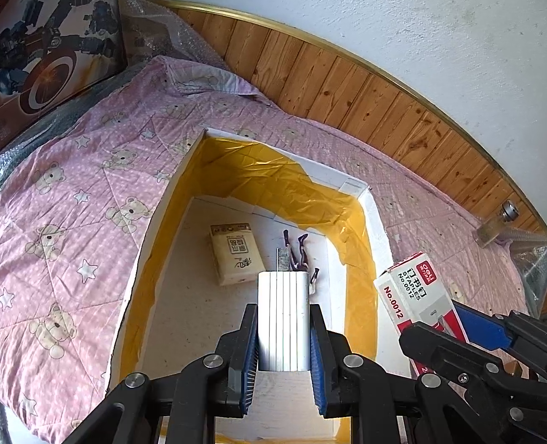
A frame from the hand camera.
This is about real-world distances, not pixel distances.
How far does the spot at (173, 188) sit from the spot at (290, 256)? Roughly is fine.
18 cm.
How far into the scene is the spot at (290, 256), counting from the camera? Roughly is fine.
35 cm.
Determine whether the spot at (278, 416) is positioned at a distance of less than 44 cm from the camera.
Yep.
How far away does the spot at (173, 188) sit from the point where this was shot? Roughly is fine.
23 cm.
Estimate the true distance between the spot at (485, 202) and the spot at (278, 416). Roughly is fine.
90 cm.
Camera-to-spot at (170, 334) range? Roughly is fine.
24 cm.
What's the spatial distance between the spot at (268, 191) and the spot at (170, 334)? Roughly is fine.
22 cm.
